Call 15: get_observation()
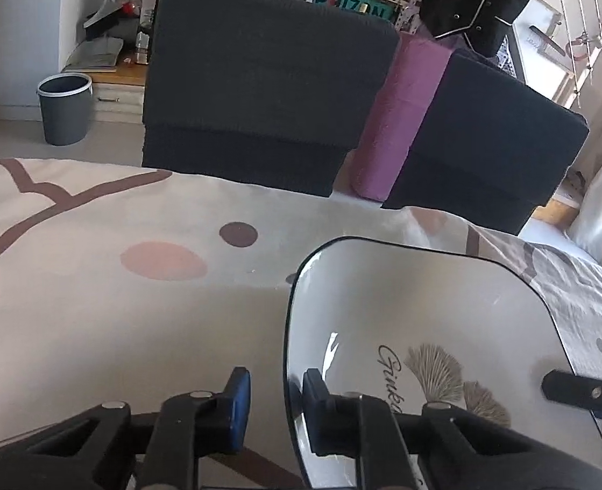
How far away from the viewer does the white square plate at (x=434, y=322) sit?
8.7 in.
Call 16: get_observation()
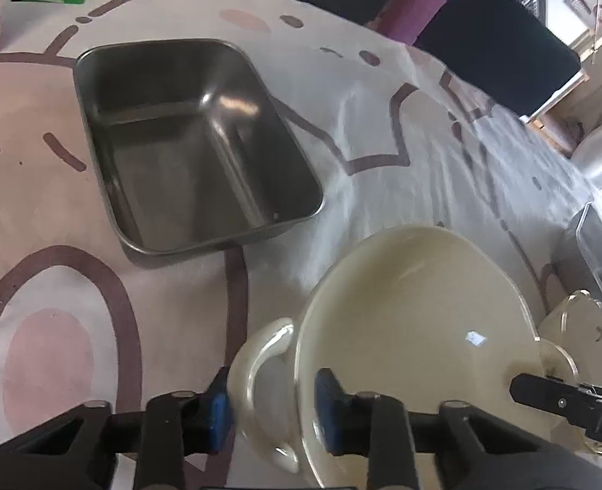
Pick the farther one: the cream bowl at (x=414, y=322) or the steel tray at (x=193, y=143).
The steel tray.
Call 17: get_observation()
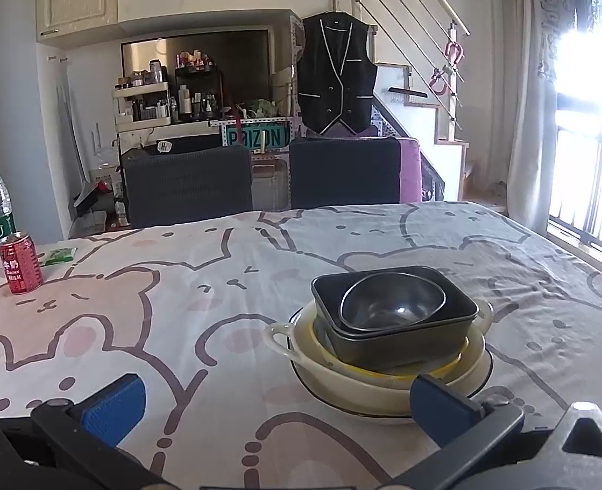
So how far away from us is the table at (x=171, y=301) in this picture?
21.5 in.
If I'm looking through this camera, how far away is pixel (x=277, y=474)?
11.2 in.
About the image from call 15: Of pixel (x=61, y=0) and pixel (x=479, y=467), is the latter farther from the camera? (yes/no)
No.
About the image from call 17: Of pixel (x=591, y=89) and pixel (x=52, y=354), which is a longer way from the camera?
Pixel (x=591, y=89).
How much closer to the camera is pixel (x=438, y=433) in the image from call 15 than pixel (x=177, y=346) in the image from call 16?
4.1 in.
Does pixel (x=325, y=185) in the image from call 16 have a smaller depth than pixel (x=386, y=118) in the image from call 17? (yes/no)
Yes.
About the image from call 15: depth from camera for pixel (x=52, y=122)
56.6 in.
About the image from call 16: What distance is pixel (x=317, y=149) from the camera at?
11.3 in.
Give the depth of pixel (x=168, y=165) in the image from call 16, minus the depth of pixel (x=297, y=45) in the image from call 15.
-14.3 in.
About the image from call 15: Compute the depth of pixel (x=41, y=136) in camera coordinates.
61.0 in.
